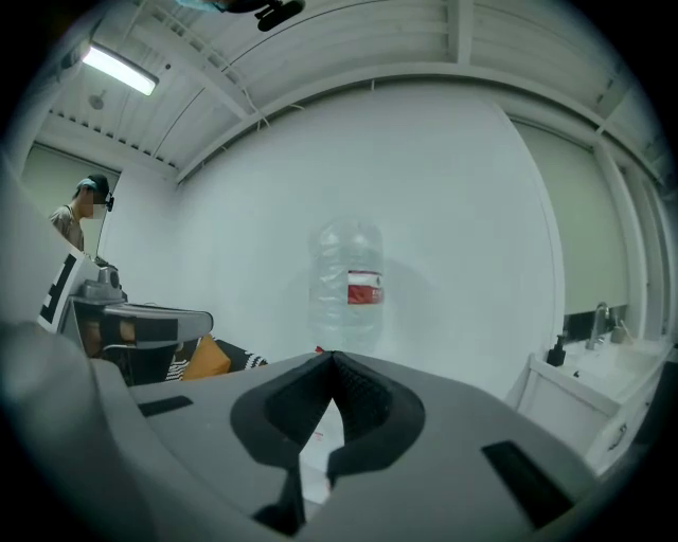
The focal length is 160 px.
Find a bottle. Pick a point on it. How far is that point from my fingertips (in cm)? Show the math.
Where the fingertips would meet: pixel (328, 347), depth ≈ 10.7 cm
Bottle: pixel (346, 254), depth ≈ 47.8 cm
Forward = object depth − fingertip depth = 47.8 − 10.7 = 37.1 cm
Right of the fingertips ≈ 3.4 cm
Down from the fingertips ≈ -10.6 cm
Total distance = √(forward² + right² + down²) = √(37.1² + 3.4² + (-10.6)²) = 38.7 cm
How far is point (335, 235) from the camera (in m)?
0.50
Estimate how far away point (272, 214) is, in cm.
97.2
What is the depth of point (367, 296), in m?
0.47
